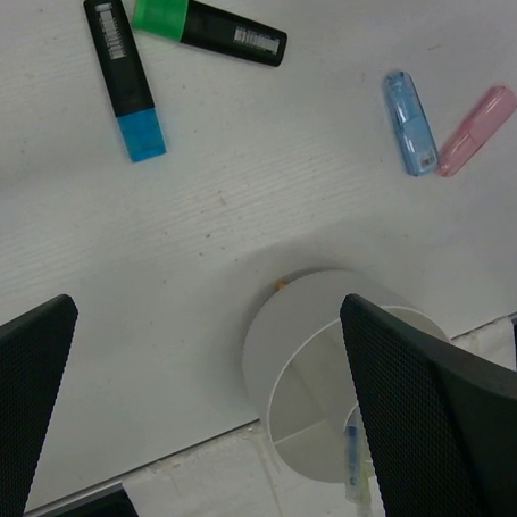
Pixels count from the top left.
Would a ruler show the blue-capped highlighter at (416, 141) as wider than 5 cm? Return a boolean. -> False
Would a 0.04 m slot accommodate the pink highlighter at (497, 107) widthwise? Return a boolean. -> True
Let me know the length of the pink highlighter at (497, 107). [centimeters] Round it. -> 9 cm end to end.
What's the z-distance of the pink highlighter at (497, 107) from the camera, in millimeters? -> I'd say 362 mm.
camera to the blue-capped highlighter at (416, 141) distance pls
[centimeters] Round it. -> That's 35 cm.
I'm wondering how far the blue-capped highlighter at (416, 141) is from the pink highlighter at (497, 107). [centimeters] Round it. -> Around 8 cm, point to point.
